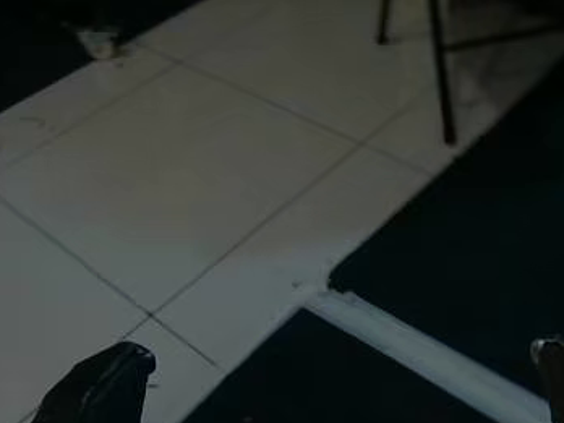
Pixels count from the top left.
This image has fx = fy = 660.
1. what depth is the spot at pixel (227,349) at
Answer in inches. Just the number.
38.8
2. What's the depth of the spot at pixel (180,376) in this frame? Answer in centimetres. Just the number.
96.5
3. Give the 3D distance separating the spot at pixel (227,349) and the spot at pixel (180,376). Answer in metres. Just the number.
0.079
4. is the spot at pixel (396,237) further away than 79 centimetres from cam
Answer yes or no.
yes
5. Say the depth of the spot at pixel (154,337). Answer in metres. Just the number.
1.019
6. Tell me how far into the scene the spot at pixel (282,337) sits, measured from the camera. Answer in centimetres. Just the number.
98.6
